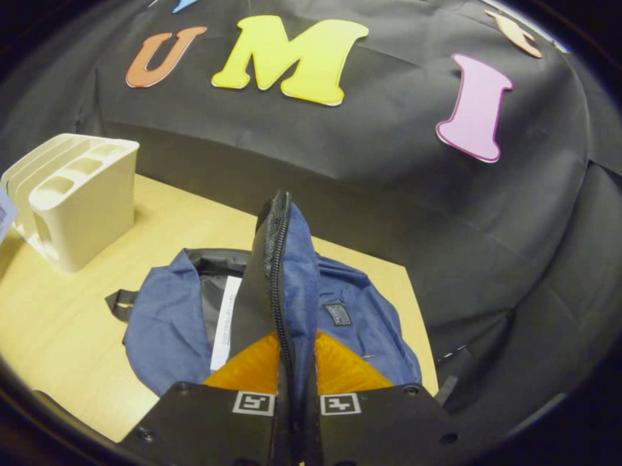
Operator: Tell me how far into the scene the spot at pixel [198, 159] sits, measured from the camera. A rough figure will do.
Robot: 59 centimeters
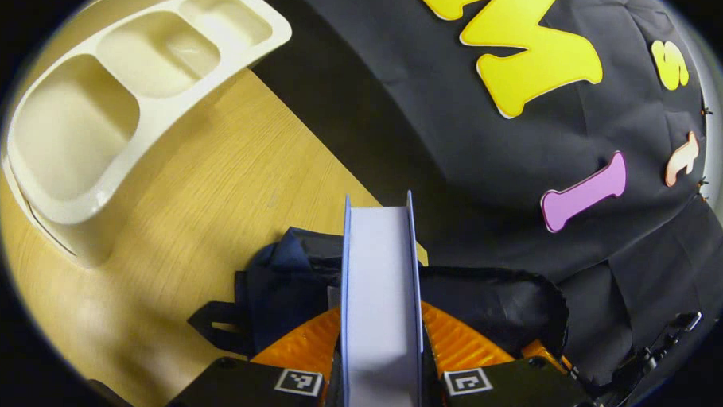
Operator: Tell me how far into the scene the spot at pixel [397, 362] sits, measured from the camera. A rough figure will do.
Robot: 9 centimeters
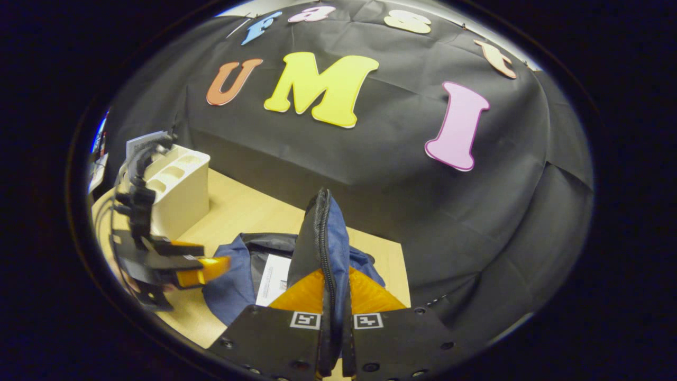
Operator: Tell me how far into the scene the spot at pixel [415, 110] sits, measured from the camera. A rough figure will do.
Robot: 39 centimeters
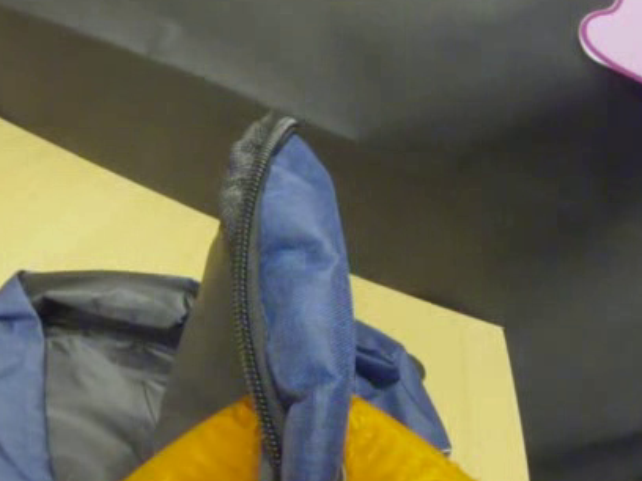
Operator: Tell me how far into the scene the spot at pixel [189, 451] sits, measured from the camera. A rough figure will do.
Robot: 11 centimeters
